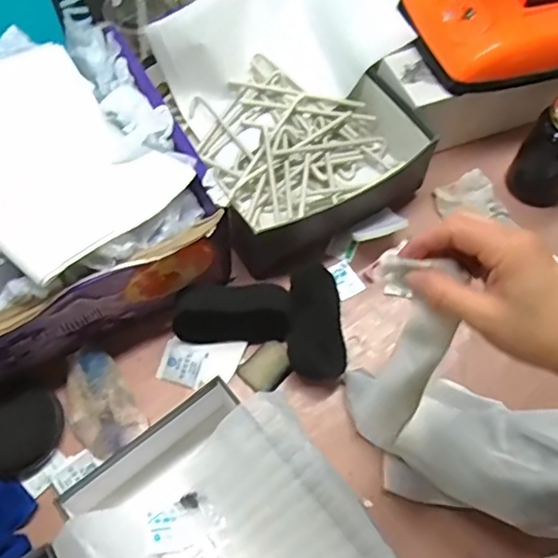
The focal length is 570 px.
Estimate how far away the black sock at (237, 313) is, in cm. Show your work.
Endpoints: (173, 315), (289, 315)
True span: about 12.7 cm
Span in the image = 289 - 173 = 116 px
Depth = focal length * true span / span in the image = 570 * 12.7 / 116 = 62.4 cm
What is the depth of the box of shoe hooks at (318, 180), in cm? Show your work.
Endpoints: (240, 259), (437, 140)
True span: about 29.4 cm
Span in the image = sqrt((437 - 240)^2 + (259 - 140)^2) = 230 px
Depth = focal length * true span / span in the image = 570 * 29.4 / 230 = 72.9 cm
